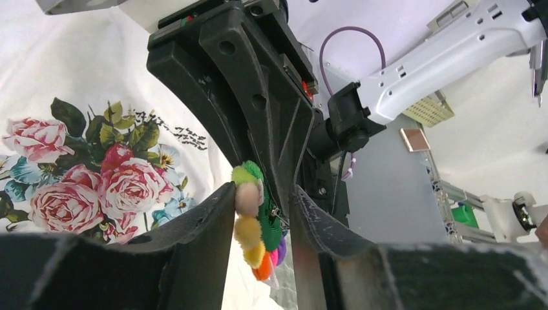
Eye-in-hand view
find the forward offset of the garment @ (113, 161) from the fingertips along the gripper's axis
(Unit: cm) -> 11 cm
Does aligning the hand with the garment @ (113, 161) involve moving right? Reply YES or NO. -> NO
